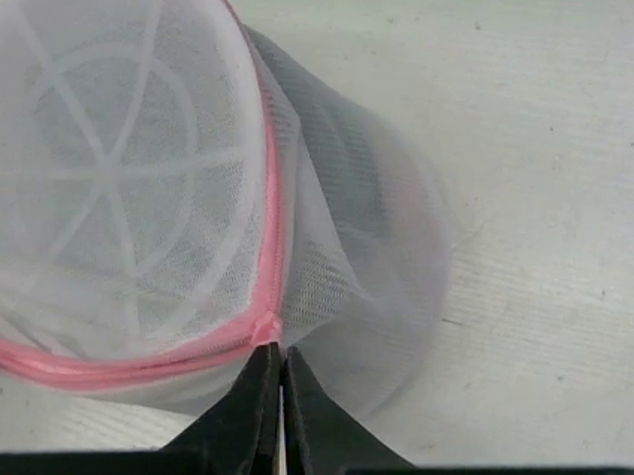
Of point (54, 197) and point (204, 353), the more distant from the viewpoint is point (54, 197).
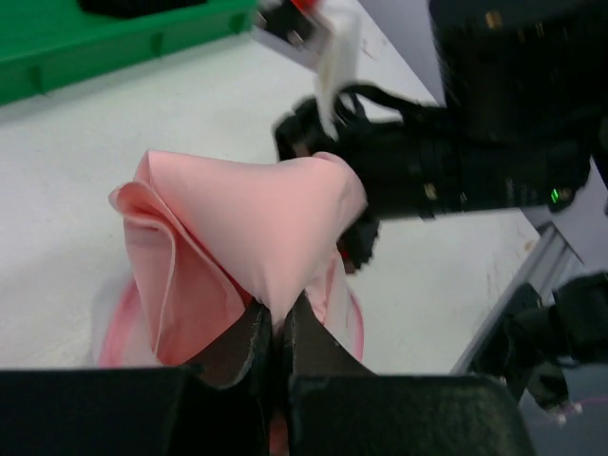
Of point (421, 227) and point (52, 42), the more distant from the viewpoint is point (421, 227).
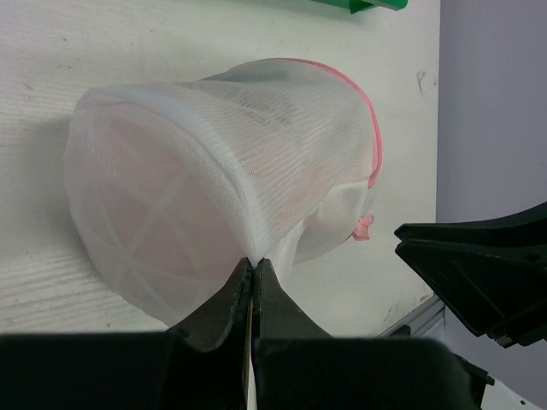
Of point (499, 394) and point (287, 129), the more distant from the viewpoint is point (499, 394).
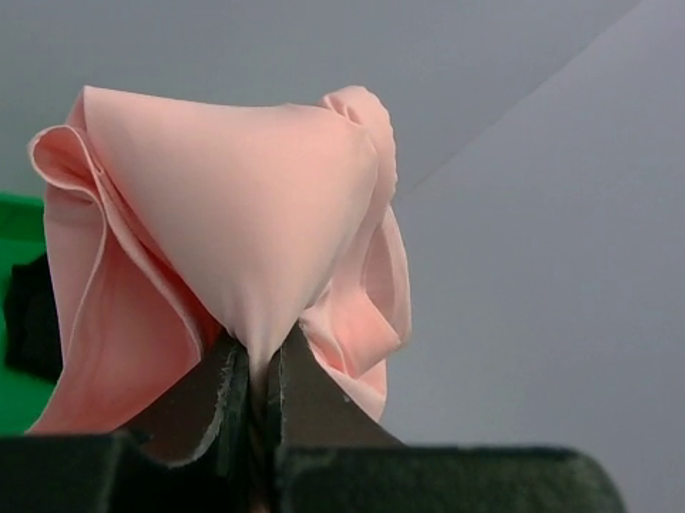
Of point (321, 204) and point (637, 238), the more distant from the viewpoint is point (637, 238).
